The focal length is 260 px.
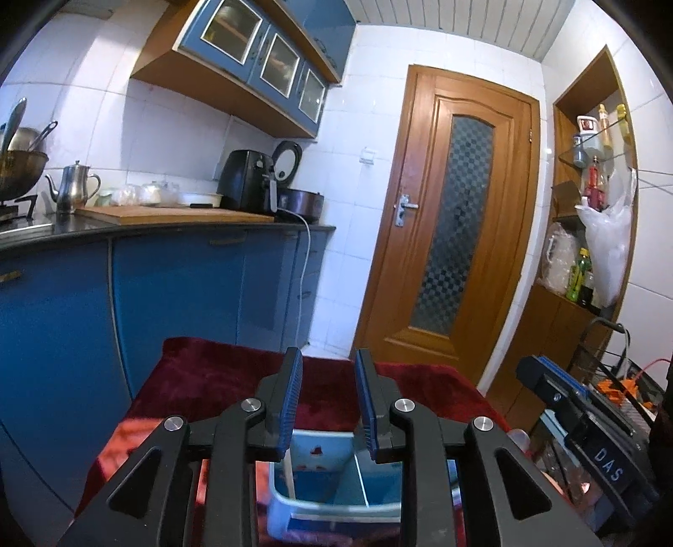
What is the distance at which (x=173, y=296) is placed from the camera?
56.4 cm

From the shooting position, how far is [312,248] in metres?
1.349

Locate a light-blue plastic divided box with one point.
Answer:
[337, 505]

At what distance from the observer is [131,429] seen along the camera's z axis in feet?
0.657

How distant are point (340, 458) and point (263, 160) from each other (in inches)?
44.09

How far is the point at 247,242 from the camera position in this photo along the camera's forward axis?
2.667ft

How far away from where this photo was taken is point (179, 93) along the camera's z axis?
73.0cm

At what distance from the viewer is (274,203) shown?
3.460 feet

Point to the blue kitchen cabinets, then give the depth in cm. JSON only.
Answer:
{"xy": [177, 286], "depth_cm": 57.1}

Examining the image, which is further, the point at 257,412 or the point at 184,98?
the point at 184,98

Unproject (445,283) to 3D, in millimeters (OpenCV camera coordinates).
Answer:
(638, -26, 1348)

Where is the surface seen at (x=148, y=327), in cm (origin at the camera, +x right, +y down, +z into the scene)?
(-43.5, 9.5, 50.5)

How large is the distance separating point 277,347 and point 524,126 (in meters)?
1.897

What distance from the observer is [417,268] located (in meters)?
1.373

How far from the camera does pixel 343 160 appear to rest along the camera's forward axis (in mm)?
1401

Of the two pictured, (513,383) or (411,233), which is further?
(411,233)

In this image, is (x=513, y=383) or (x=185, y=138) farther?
(x=513, y=383)

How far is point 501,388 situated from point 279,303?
123.3 centimetres

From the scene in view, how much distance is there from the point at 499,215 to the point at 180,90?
1669 millimetres
